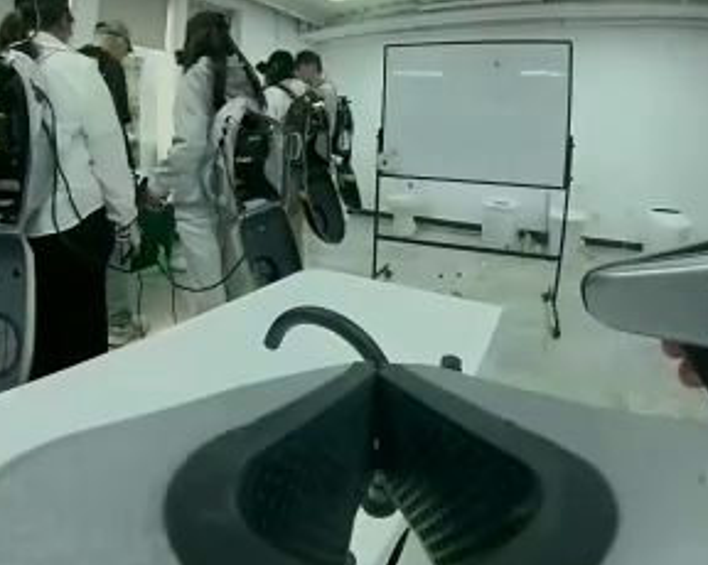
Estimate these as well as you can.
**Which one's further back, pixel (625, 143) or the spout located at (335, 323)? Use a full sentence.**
In terms of distance to the camera, between pixel (625, 143) and the spout located at (335, 323) the larger belongs to pixel (625, 143).

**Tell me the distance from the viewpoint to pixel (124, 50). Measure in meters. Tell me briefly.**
The photo places pixel (124, 50) at a depth of 1.40 metres.

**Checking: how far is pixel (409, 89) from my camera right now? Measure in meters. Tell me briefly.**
Looking through the camera, pixel (409, 89) is about 2.06 metres away.

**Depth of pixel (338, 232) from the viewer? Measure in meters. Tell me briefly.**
Looking through the camera, pixel (338, 232) is about 2.07 metres away.

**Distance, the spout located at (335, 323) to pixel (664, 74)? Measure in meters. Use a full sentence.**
Pixel (664, 74) lies at a distance from the spout located at (335, 323) of about 4.18 metres.

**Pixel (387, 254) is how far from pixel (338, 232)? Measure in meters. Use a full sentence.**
The segment joining pixel (338, 232) and pixel (387, 254) has a length of 1.11 metres.

